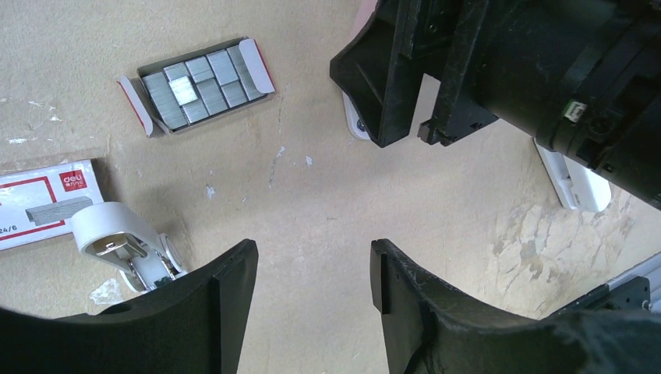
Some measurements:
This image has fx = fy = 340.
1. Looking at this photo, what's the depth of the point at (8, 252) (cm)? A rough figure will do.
Approx. 18 centimetres.
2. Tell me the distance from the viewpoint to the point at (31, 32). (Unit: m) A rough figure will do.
Approx. 0.18 metres.
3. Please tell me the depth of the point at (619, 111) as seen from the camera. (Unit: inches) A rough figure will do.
Approx. 4 inches.
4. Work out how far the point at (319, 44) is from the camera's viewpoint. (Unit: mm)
Approx. 239 millimetres.
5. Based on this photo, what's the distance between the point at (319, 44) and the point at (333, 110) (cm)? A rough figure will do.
Approx. 5 centimetres.
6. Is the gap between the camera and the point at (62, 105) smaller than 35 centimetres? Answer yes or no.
Yes.
